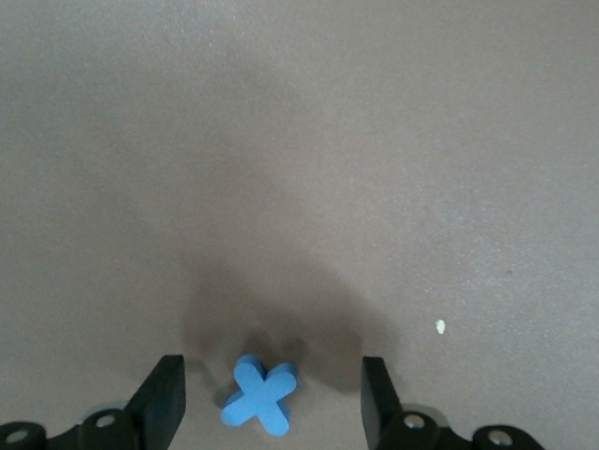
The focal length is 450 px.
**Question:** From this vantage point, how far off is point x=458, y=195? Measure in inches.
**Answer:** around 5.9 in

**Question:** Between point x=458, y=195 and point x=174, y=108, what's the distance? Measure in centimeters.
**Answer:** around 9.9 cm

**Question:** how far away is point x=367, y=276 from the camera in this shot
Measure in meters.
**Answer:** around 0.154 m

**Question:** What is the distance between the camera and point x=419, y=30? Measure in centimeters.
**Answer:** around 14.4 cm

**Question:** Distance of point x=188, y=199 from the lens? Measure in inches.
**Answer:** around 5.9 in

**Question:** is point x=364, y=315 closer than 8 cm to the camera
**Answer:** no

